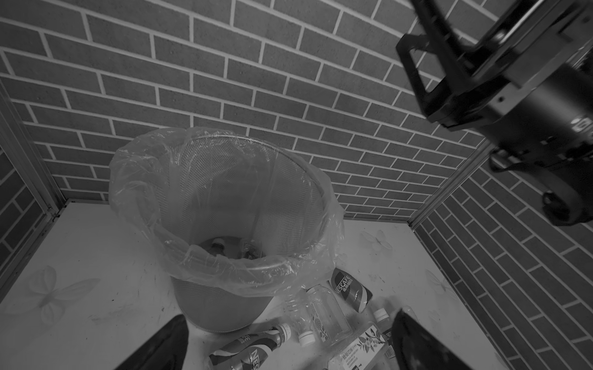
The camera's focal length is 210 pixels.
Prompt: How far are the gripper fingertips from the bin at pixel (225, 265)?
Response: 12.4 cm

